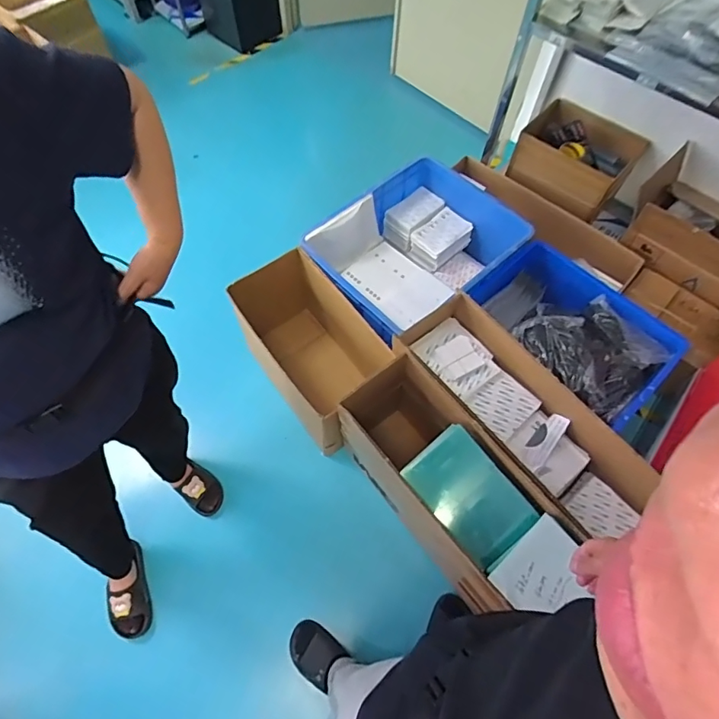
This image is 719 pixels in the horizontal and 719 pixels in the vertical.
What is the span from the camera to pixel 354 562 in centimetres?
153.4

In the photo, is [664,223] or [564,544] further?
[664,223]

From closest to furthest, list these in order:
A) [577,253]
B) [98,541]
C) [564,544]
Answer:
[564,544] → [98,541] → [577,253]

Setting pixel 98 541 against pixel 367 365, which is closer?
pixel 98 541

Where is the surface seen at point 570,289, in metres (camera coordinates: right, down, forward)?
(0.679, -0.227, 1.550)

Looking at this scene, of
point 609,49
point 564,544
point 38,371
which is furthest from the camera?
point 609,49

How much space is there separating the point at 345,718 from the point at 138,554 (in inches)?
35.36

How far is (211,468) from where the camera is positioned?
1501 mm

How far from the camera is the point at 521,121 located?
2.120 m

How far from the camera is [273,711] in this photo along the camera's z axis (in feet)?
4.621

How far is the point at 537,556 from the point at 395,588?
69.4 cm

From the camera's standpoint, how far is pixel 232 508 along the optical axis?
4.898ft

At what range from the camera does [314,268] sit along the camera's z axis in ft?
4.646

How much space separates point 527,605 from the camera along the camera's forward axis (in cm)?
93.6

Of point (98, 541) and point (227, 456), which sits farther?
point (227, 456)

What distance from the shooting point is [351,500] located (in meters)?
1.556

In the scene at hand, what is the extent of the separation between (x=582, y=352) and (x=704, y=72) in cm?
78.5

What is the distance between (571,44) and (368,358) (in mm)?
1089

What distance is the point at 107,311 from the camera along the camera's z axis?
65.3cm

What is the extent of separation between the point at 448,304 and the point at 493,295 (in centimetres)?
30.4

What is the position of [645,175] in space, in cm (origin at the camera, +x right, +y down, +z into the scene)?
(108.7, -70.2, 181.3)

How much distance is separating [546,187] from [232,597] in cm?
174.5

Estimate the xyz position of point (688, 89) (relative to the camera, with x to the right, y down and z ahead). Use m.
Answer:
(0.874, -0.718, 1.256)
